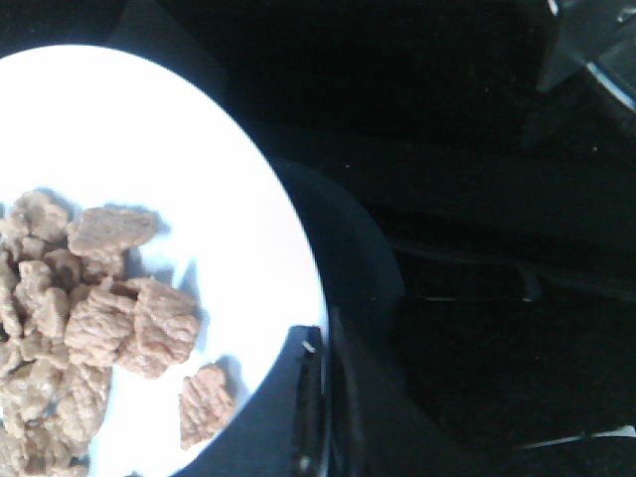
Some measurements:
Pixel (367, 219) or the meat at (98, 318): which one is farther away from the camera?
pixel (367, 219)
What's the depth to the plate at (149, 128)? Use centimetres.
14.0
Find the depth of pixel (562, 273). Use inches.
6.2
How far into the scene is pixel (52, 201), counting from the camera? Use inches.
6.7
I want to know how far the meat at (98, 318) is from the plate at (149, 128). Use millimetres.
58
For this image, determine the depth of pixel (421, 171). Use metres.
0.176
